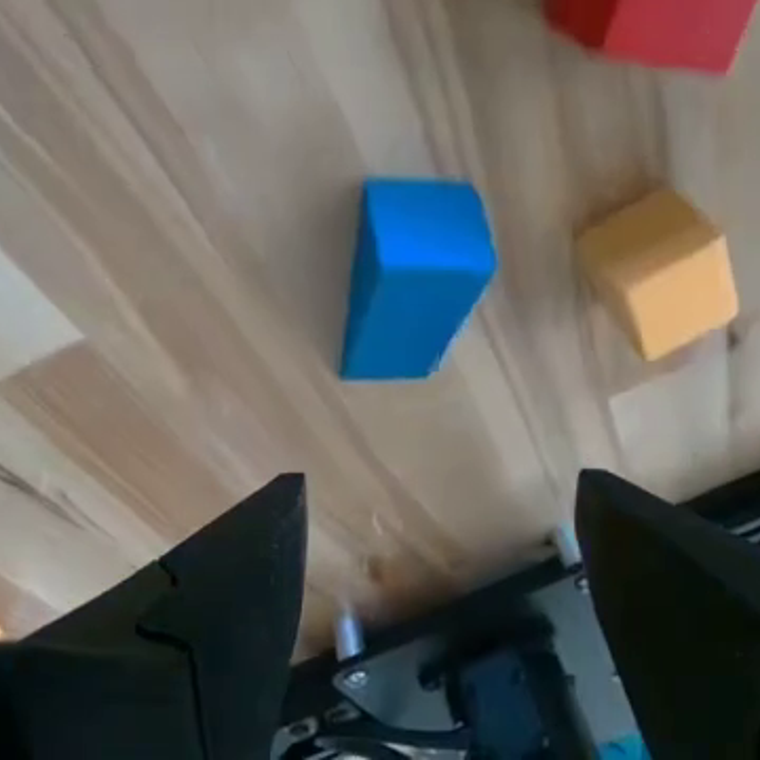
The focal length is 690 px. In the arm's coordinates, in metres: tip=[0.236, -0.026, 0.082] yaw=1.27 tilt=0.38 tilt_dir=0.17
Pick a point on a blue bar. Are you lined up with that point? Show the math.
Blue bar: at (414, 275)
Where the gripper would land: (372, 267)
Offset right in the picture ≈ 0.010 m
Offset up in the picture ≈ -0.002 m
Picture right, in the arm's axes = (cos(yaw), sin(yaw)) = (cos(1.27), sin(1.27)) = (0.296, 0.955)
Picture up, in the arm's axes = (-sin(yaw), cos(yaw)) = (-0.955, 0.296)
Move = offset right · picture right + offset up · picture up = 0.010 · (0.296, 0.955) + (-0.002) · (-0.955, 0.296) = (0.005, 0.009) m
Goal = tip + move = (0.236, -0.026) + (0.005, 0.009) = (0.241, -0.017) m
Distance to move = √(0.005² + 0.009²) = 0.010 m
Lined up (within 0.02 m)? 0.010 < 0.02, so yes
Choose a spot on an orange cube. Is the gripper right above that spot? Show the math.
Orange cube: at (657, 275)
Where the gripper would land: (372, 267)
Offset right in the picture ≈ 0.073 m
Offset up in the picture ≈ -0.007 m
Picture right, in the arm's axes = (cos(yaw), sin(yaw)) = (cos(1.27), sin(1.27)) = (0.296, 0.955)
Picture up, in the arm's axes = (-sin(yaw), cos(yaw)) = (-0.955, 0.296)
Move = offset right · picture right + offset up · picture up = 0.073 · (0.296, 0.955) + (-0.007) · (-0.955, 0.296) = (0.028, 0.068) m
Goal = tip + move = (0.236, -0.026) + (0.028, 0.068) = (0.264, 0.042) m
Distance to move = √(0.028² + 0.068²) = 0.074 m
Lined up (within 0.02 m)? 0.074 ≥ 0.02, so no
